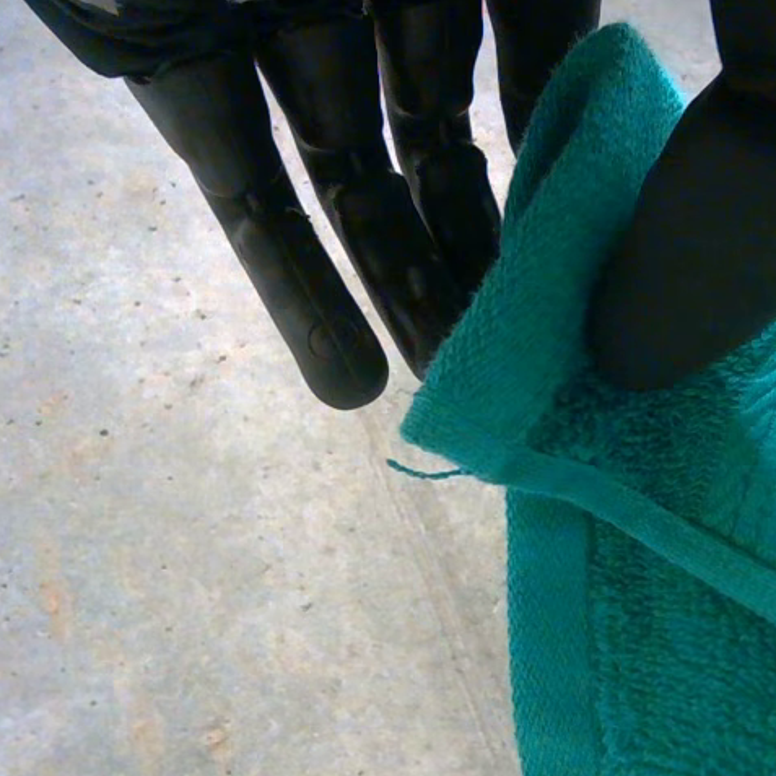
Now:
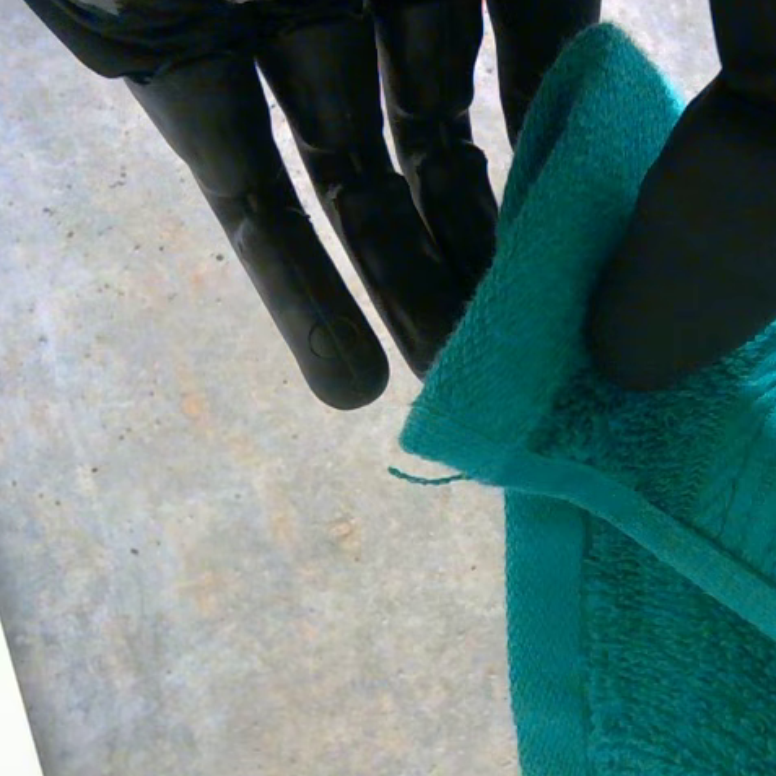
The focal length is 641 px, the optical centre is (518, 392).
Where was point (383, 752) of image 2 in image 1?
out of view
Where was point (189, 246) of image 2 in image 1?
[71, 421]
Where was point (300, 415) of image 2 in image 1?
[177, 604]
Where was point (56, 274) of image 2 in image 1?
out of view
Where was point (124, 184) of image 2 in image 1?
[5, 356]
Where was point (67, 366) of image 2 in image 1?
out of view
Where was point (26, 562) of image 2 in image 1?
out of view
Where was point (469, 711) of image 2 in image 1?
out of view
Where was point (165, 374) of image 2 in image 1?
[24, 563]
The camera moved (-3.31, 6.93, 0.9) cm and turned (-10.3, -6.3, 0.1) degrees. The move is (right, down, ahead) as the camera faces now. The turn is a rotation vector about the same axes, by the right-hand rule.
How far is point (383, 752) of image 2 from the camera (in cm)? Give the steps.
Match in image 1: out of view, so can't triangulate
Depth by eye ≈ 63.6 cm
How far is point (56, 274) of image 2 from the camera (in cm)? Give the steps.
Match in image 1: out of view, so can't triangulate
Depth by eye ≈ 67.8 cm
